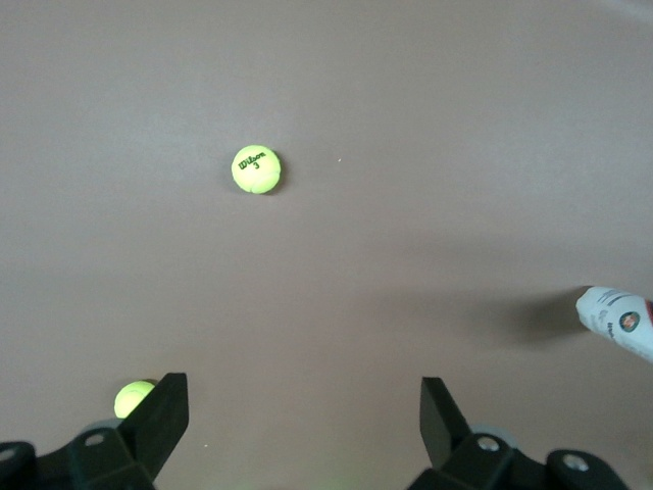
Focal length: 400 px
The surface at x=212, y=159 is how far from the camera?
60.2 cm
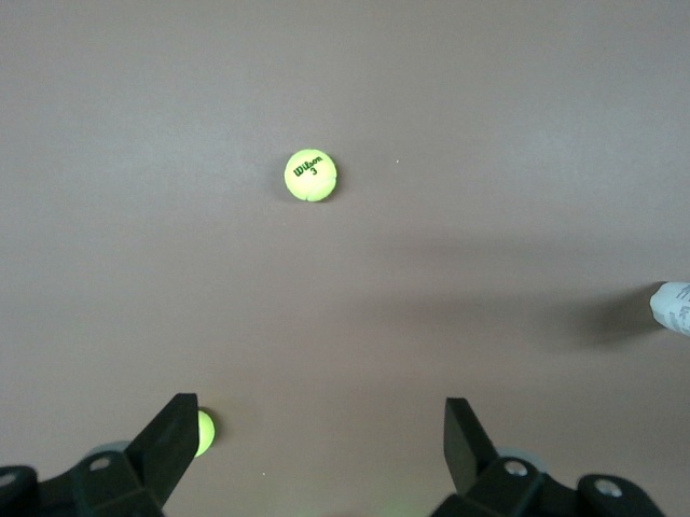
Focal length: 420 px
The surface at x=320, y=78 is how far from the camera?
57.0 cm
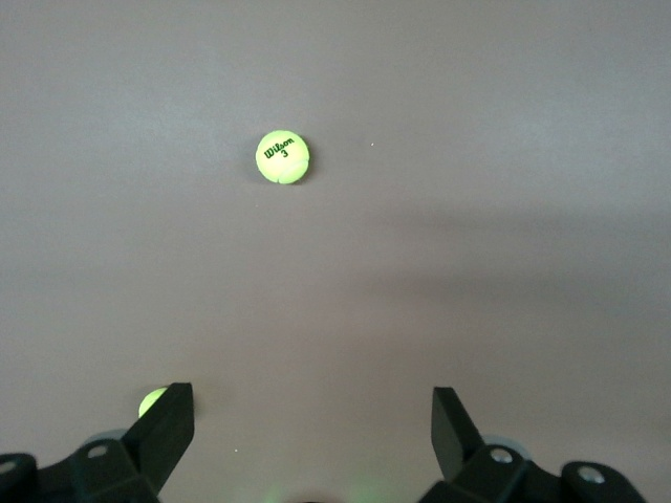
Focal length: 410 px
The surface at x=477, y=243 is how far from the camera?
59.4 cm
